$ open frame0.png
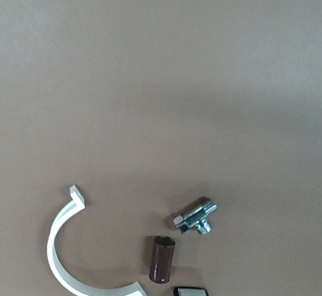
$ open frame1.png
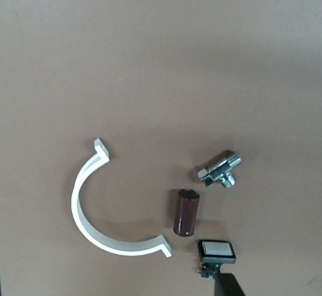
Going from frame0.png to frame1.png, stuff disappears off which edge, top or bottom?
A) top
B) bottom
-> A) top
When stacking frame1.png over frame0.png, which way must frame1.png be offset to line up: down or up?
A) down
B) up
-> A) down
